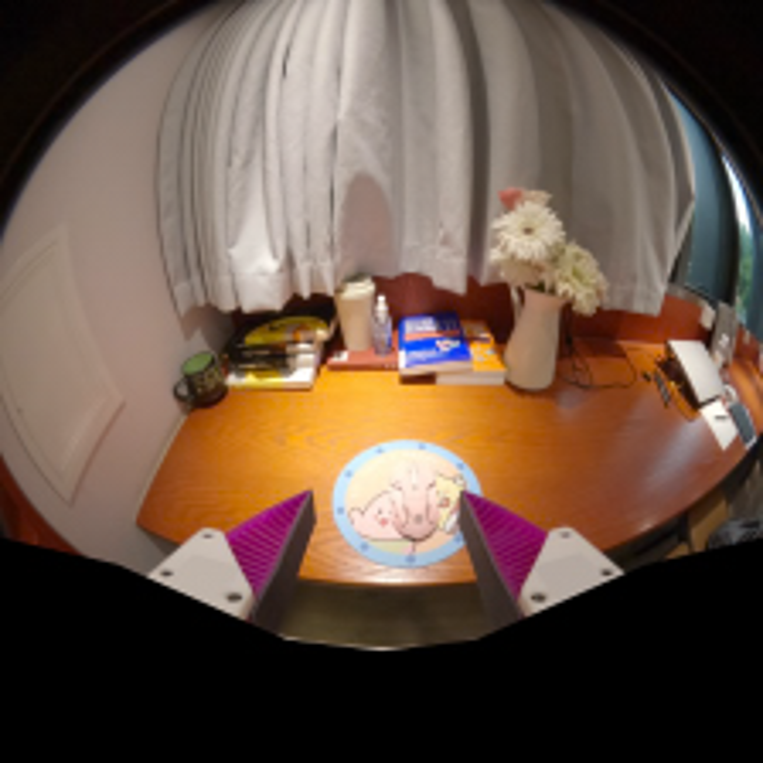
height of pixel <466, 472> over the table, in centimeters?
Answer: Its height is 0.0 cm.
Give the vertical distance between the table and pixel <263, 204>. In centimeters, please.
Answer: Its height is 37.9 cm.
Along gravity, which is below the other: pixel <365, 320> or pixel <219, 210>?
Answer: It's pixel <365, 320>.
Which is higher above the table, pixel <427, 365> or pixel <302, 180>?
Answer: Pixel <302, 180> is higher.
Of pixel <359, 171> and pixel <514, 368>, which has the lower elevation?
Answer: It's pixel <514, 368>.
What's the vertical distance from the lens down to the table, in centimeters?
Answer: The camera is at 39.6 cm.
